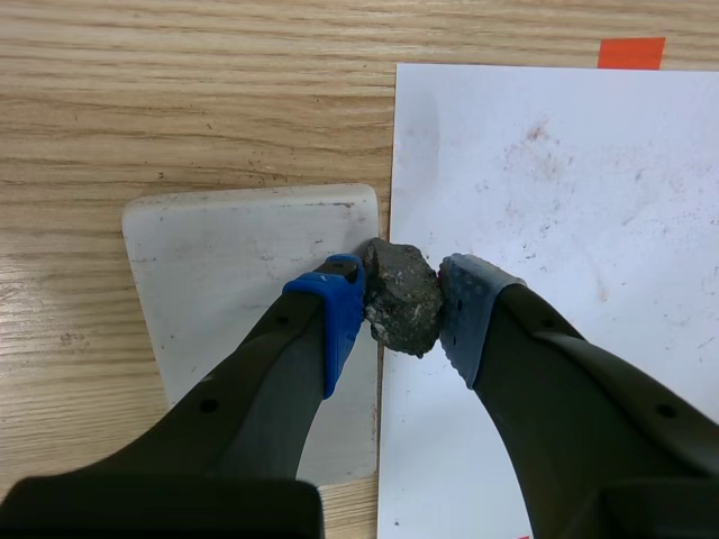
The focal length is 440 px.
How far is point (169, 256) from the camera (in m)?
0.109
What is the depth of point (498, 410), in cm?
11.5
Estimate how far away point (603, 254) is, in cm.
15.1
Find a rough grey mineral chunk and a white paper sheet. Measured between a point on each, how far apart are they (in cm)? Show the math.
Rough grey mineral chunk: pixel (402, 297), depth ≈ 12.9 cm
White paper sheet: pixel (570, 176), depth ≈ 13.6 cm
Difference in the image plane ≈ 6.4 cm
Depth difference = 13.6 - 12.9 = 0.7 cm
Straight-line distance = √(difference in the image plane² + depth difference²) = √(6.4² + 0.7²) = 6.4 cm
